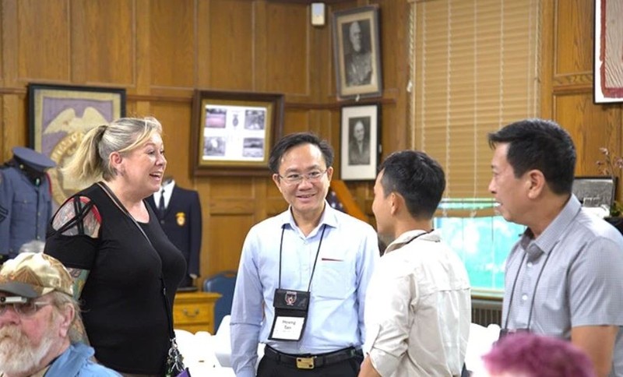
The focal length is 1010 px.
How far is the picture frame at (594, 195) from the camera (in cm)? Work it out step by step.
Endpoints: (572, 191), (616, 191)
True size ~ 30.1 cm
Apparent size = 616 - 572 = 44 px
Depth = focal length * true size / apparent size = 1010 * 30.1 / 44 = 690.9 cm
